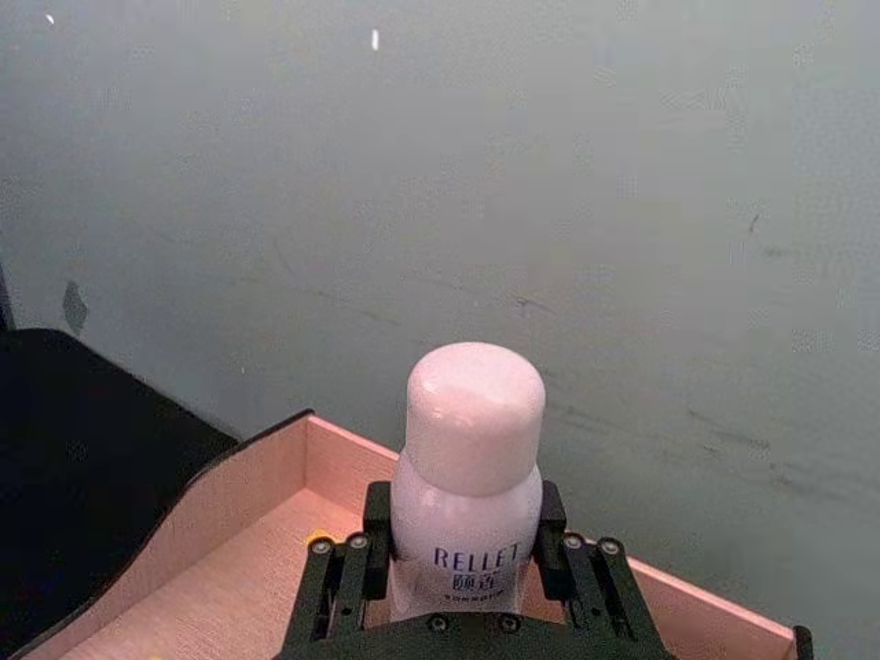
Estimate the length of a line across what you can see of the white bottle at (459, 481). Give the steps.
Physical size: about 3.8 cm
Edge pixels: (394, 479), (541, 485)
Size in pixels = sqrt((541 - 394)^2 + (485 - 479)^2) = 147 px
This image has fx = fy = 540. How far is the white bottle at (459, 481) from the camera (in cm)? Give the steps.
Distance = focal length * physical size / size in pixels = 540 * 3.8 / 147 = 14.0 cm
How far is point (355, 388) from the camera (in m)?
0.433
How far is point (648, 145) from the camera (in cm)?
26.9
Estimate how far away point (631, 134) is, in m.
0.271
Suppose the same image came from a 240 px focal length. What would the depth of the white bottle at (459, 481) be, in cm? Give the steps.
Distance = focal length * physical size / size in pixels = 240 * 3.8 / 147 = 6.2 cm
